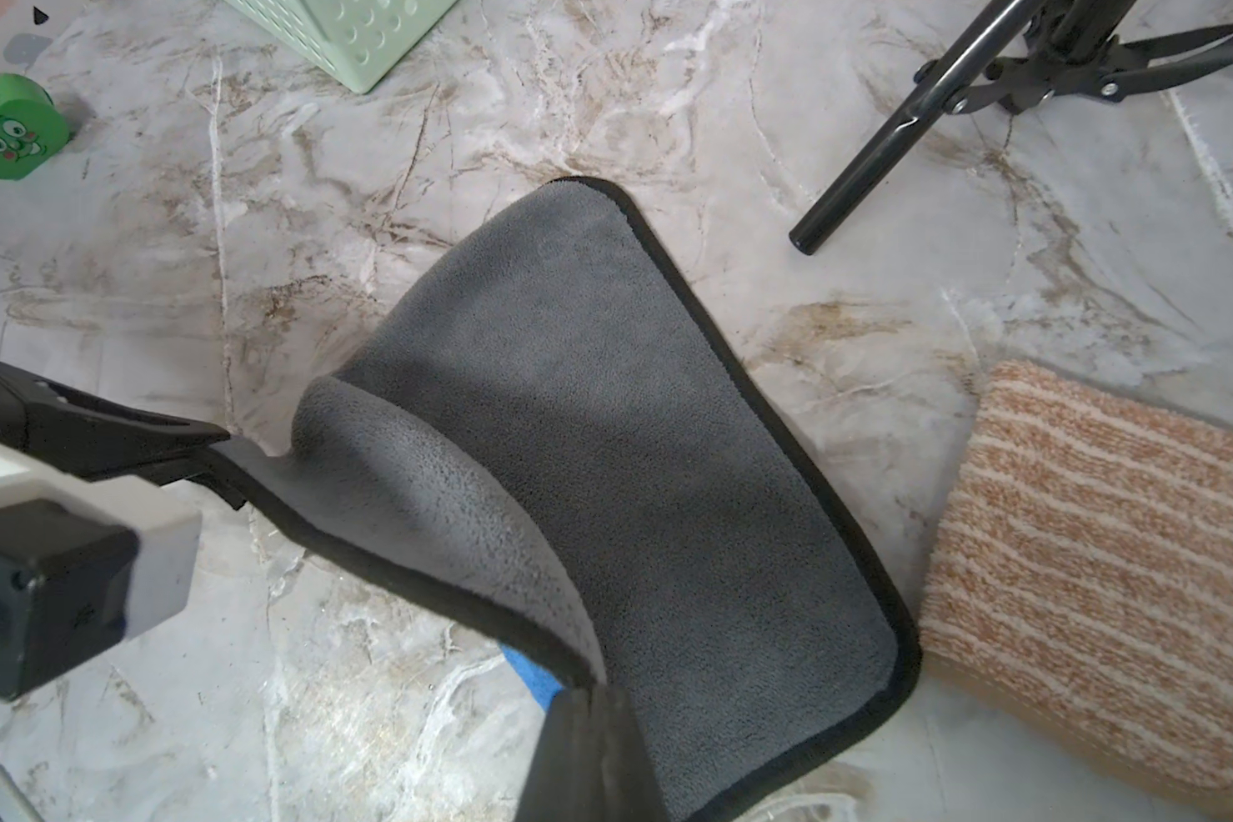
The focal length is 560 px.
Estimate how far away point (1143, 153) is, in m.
0.279
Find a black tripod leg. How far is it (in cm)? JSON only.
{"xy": [956, 67], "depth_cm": 22.3}
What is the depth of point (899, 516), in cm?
24.6
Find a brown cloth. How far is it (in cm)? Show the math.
Pixel: (1134, 560)
Opposite edges: (1116, 776), (1229, 431)
Size in the image = sqrt((1229 - 1116)^2 + (776 - 431)^2) = 363 px
True size ≈ 13.0 cm
Depth = focal length * true size / size in the image = 560 * 13.0 / 363 = 20.1 cm
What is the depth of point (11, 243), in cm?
37.5
